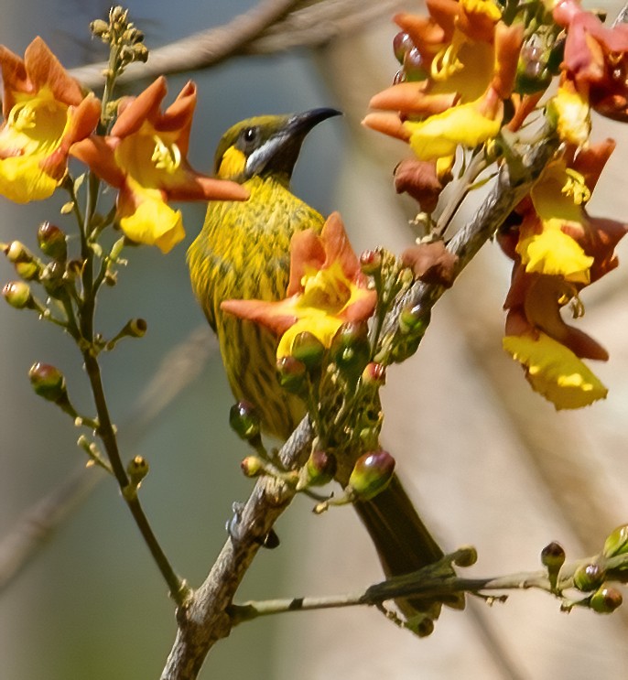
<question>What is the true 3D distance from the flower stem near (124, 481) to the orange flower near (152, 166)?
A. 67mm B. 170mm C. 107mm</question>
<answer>C. 107mm</answer>
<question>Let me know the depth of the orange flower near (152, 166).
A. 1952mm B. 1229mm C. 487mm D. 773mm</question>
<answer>C. 487mm</answer>
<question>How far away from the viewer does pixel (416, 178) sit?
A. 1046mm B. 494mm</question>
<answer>B. 494mm</answer>
